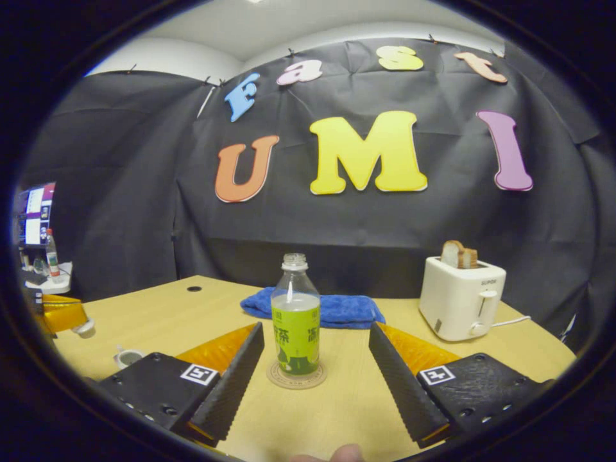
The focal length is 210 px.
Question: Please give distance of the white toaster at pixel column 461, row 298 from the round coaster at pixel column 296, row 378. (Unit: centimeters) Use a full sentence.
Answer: The vector from the white toaster at pixel column 461, row 298 to the round coaster at pixel column 296, row 378 has a length of 30.6 cm.

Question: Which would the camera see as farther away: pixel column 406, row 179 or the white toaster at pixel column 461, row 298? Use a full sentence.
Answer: Of the two, pixel column 406, row 179 and the white toaster at pixel column 461, row 298, the farther is pixel column 406, row 179.

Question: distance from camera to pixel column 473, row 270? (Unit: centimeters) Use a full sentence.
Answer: The depth of pixel column 473, row 270 is 28.2 cm.

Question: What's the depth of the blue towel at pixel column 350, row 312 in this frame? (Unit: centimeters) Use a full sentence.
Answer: In this image, the depth of the blue towel at pixel column 350, row 312 is roughly 43.1 cm.

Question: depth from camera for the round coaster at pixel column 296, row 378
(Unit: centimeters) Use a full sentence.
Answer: The round coaster at pixel column 296, row 378 lies at roughly 22.5 cm from the camera.

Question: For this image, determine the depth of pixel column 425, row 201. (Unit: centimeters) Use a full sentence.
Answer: The estimated depth of pixel column 425, row 201 from the camera is 49.8 cm.

